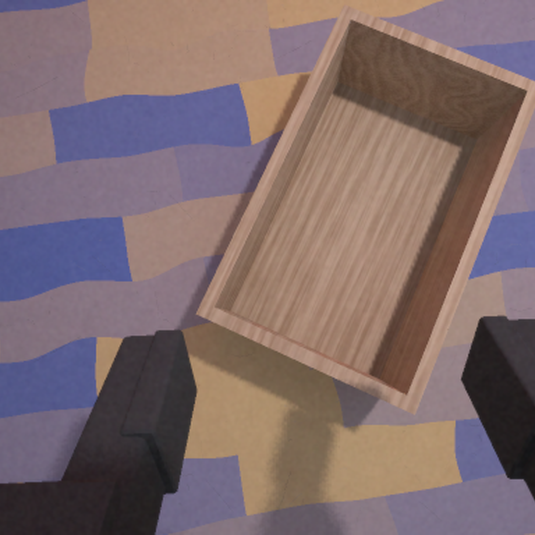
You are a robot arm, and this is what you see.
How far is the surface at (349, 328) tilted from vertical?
Approximately 90°.
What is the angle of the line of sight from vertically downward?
Approximately 8°.
